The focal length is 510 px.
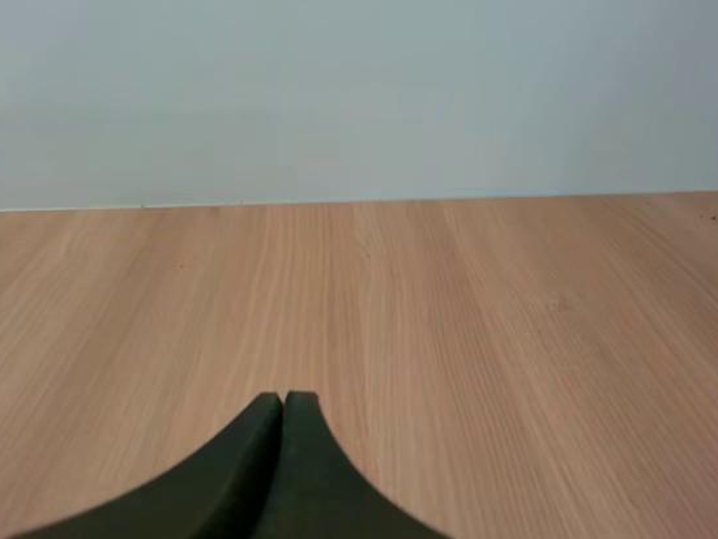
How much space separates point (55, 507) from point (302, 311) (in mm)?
177

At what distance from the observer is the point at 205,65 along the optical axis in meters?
0.409

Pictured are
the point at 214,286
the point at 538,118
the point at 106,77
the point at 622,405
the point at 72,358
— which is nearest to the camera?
the point at 622,405

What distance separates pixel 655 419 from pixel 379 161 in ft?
0.975

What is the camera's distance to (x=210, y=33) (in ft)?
1.298

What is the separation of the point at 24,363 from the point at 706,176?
1.923 ft

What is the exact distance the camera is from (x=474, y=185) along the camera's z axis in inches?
18.94

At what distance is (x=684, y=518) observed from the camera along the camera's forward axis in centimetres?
22.8

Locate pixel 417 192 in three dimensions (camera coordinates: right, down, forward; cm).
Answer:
(5.5, -7.3, 48.3)

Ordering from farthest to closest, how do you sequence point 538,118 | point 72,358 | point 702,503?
point 538,118 → point 72,358 → point 702,503

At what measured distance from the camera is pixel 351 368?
0.302 metres

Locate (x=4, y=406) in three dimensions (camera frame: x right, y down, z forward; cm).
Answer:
(-20.1, 7.8, 27.6)

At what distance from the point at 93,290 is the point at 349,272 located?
190mm

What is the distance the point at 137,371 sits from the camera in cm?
29.9

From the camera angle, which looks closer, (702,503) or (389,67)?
(702,503)

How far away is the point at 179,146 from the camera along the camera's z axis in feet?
1.465

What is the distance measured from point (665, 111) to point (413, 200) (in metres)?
0.231

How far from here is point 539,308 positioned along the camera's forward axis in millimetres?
348

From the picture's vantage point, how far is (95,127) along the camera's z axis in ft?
1.419

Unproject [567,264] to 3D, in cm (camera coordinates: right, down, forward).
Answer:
(16.0, -0.4, 39.3)

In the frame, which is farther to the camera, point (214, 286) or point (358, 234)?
point (358, 234)

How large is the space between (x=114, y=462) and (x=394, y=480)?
0.141 m

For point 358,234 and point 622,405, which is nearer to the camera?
point 622,405
